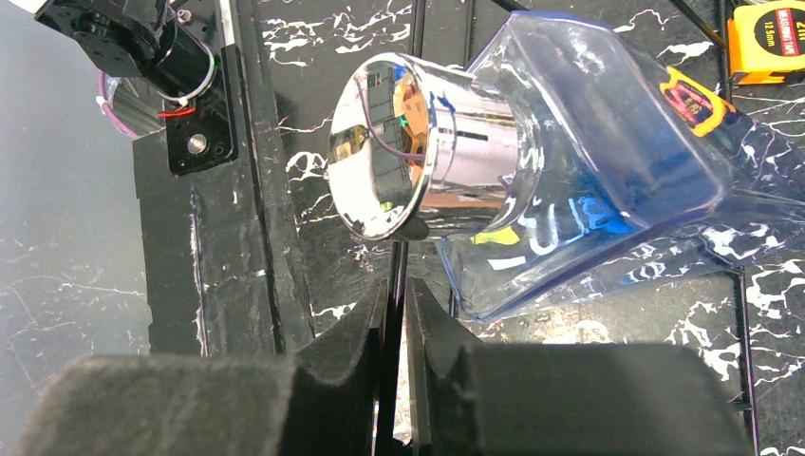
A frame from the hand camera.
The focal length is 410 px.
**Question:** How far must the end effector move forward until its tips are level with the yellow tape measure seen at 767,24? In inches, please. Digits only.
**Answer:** 8.4

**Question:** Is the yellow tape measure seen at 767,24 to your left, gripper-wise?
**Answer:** Nope

